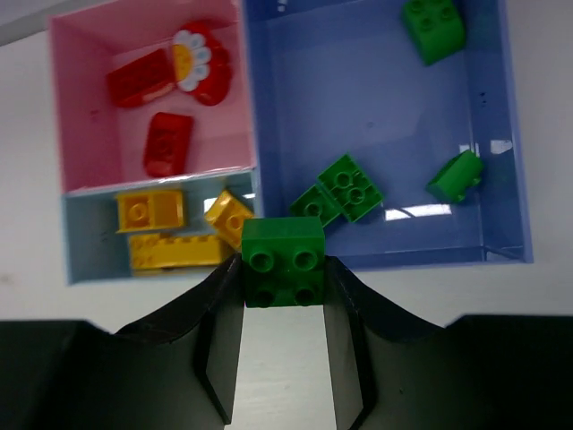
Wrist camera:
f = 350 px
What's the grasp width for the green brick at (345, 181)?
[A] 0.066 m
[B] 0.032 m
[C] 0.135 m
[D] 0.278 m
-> [B] 0.032 m
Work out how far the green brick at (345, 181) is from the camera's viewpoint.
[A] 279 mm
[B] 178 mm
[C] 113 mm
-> [A] 279 mm
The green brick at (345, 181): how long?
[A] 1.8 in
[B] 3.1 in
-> [A] 1.8 in
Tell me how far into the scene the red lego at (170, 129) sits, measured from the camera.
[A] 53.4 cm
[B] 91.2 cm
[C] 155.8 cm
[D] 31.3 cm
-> [D] 31.3 cm
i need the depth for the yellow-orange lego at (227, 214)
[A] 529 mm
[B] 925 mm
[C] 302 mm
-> [C] 302 mm
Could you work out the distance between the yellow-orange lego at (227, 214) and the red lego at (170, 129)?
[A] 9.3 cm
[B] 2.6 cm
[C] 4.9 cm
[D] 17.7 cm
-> [A] 9.3 cm
